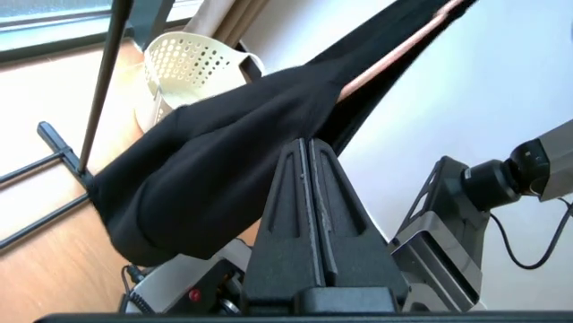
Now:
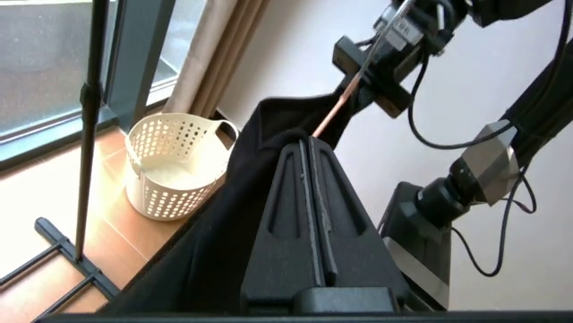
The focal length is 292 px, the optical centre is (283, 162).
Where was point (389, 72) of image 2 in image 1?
moved
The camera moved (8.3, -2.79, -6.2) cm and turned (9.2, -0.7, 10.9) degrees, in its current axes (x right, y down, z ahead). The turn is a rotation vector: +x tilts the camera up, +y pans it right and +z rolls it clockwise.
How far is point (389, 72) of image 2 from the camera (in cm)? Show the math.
Match in image 1: it moved, so can't triangulate
Depth by eye ≈ 36.4 cm
